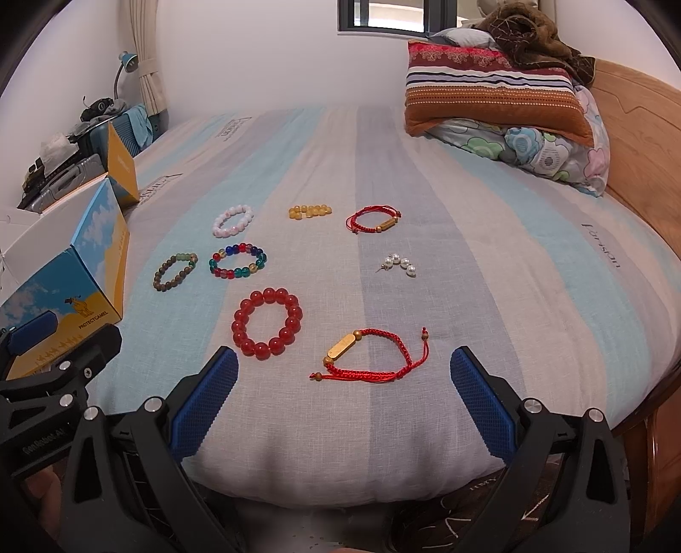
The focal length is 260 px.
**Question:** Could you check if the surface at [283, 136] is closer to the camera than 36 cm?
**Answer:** No.

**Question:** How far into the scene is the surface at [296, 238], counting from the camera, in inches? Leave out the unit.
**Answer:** 12.8

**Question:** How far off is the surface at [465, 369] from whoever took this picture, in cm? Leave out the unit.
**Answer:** 9.4

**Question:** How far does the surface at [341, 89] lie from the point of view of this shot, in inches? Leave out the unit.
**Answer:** 39.2

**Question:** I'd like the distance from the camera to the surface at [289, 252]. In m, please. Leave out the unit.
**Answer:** 0.305

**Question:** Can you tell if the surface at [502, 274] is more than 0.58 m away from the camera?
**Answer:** No.

